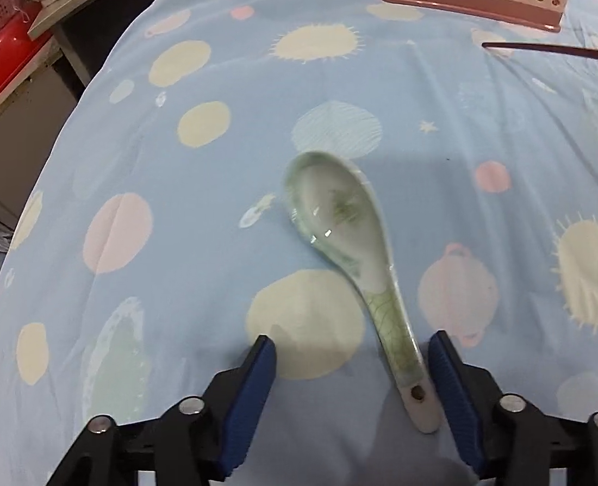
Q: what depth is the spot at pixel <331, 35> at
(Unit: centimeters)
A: 21.8
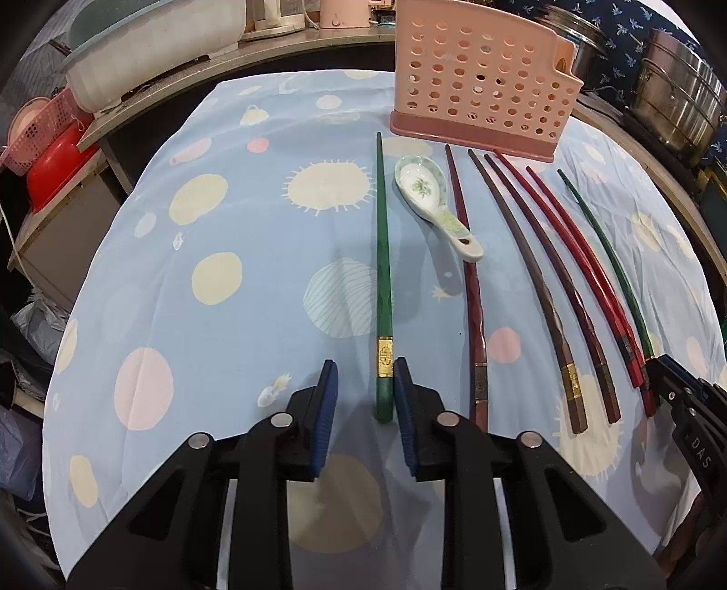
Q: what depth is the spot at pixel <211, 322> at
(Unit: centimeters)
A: 13.6
